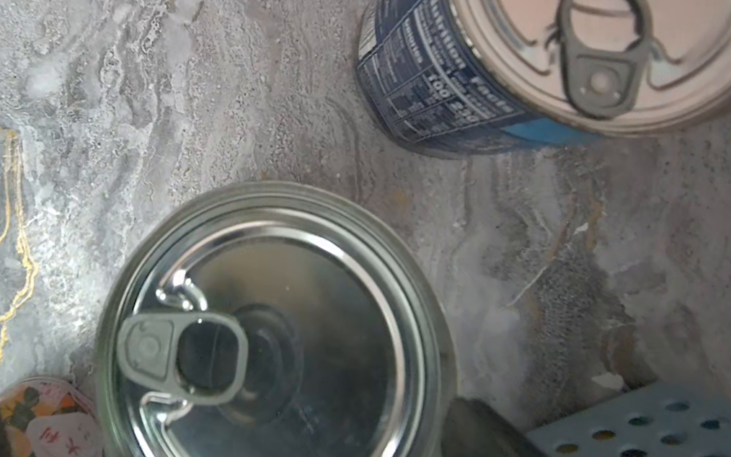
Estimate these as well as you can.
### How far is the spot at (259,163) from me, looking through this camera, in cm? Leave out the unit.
22.0

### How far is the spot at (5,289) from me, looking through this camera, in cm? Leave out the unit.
19.9

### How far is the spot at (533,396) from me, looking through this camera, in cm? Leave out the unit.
25.4

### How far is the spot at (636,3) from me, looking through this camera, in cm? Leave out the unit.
13.4

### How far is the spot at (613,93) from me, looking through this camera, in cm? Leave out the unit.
13.4

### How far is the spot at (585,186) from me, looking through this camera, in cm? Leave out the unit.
25.2

